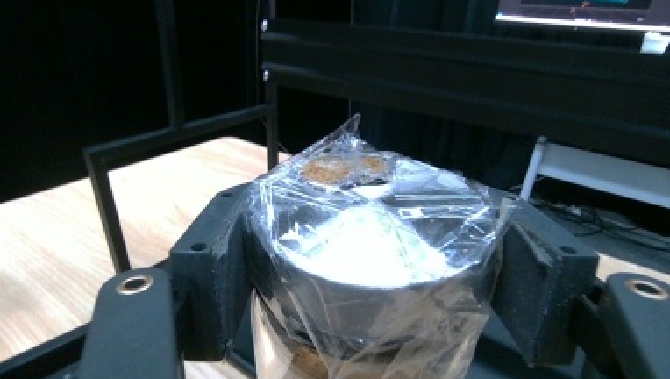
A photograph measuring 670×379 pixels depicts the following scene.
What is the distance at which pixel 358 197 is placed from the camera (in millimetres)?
91

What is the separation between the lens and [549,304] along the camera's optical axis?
0.243ft

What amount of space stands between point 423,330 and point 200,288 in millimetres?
44

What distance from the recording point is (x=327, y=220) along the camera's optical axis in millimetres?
84

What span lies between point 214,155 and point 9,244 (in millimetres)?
227

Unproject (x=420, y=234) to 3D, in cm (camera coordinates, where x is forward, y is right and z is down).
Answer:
(8.1, 1.8, 0.9)

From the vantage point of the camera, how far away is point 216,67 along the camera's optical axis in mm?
1484

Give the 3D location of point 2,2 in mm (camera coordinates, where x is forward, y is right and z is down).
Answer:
(916, -814, -458)

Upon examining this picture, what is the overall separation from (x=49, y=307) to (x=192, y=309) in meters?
0.218

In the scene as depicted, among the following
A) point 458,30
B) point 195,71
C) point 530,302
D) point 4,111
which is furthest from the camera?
point 458,30

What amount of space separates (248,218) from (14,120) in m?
1.261

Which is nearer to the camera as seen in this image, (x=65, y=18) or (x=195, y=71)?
(x=65, y=18)

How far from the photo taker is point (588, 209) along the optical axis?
77.72 inches

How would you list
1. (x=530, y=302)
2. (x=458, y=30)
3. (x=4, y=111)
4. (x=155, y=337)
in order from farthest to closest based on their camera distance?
(x=458, y=30)
(x=4, y=111)
(x=530, y=302)
(x=155, y=337)

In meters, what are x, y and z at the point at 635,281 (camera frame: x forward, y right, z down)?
(0.069, 0.054, 0.017)

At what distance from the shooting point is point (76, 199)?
34.7 cm

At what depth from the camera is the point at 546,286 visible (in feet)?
0.243

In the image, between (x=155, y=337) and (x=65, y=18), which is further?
(x=65, y=18)

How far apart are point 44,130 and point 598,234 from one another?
90.51 inches

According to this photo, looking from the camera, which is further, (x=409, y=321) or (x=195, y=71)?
(x=195, y=71)

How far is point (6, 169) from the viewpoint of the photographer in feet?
3.369

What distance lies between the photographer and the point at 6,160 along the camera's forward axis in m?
1.021

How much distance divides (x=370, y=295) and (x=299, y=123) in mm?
1499
